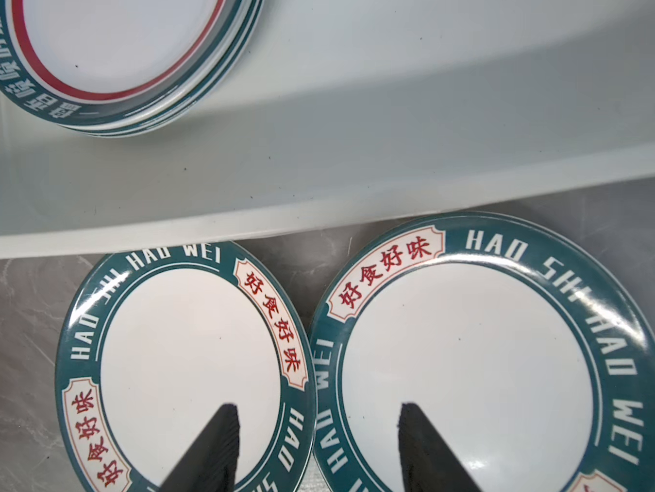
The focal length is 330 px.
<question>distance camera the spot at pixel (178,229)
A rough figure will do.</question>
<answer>0.12 m</answer>
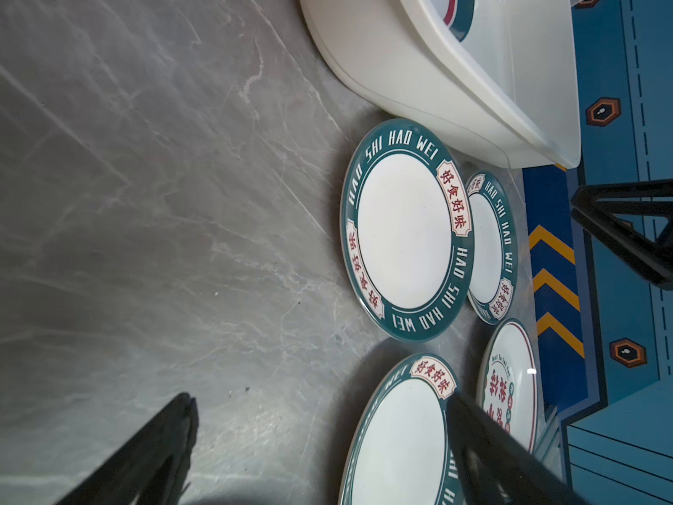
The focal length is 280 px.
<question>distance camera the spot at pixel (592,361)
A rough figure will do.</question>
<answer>0.55 m</answer>
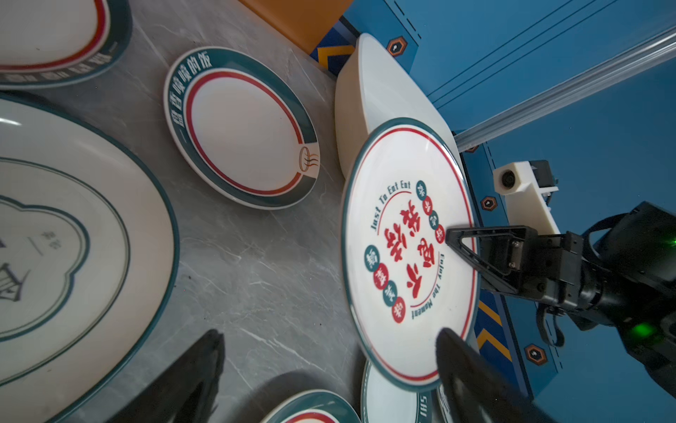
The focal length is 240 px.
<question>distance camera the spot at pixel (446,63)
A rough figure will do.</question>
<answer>0.55 m</answer>
